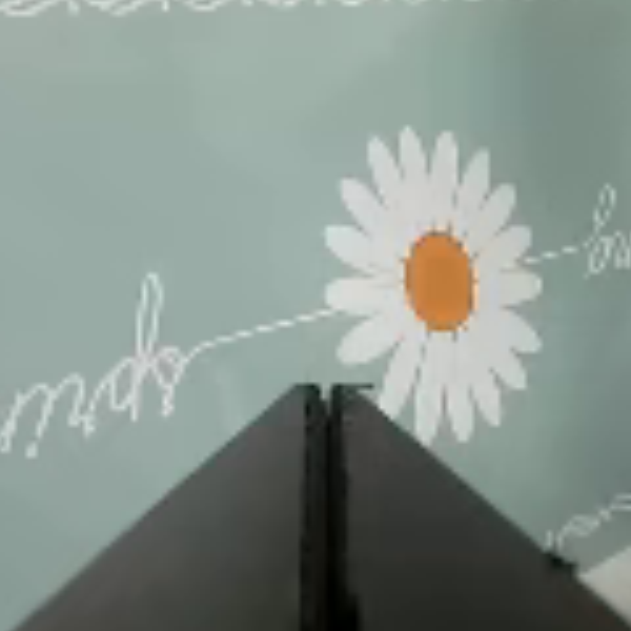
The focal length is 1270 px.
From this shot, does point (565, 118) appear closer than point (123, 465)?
No

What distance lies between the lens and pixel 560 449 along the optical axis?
522 millimetres

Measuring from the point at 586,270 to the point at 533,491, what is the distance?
0.102m

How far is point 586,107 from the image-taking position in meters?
0.557

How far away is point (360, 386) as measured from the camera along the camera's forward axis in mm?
451

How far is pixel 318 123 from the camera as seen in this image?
45.0 cm

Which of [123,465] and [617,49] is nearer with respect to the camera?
[123,465]

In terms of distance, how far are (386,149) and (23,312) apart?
0.536 feet

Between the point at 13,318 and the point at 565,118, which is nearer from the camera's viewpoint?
the point at 13,318

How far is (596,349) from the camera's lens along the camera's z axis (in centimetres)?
54.5

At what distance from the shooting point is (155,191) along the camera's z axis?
1.318 ft

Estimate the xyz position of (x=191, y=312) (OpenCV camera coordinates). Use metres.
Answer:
(-0.040, -0.001, 0.407)

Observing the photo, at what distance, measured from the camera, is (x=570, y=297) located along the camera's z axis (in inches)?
21.15

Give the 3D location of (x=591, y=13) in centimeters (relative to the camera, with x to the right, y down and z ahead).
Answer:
(12.6, -13.8, 56.6)

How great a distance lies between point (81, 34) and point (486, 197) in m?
0.189

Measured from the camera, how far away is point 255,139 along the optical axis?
16.95 inches

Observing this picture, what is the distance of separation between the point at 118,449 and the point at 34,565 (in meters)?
0.042

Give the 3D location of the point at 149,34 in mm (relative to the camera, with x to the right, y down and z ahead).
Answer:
(-54, -91, 405)

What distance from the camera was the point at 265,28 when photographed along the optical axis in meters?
0.437

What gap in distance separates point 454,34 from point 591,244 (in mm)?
115

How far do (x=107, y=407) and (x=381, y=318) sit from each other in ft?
0.391
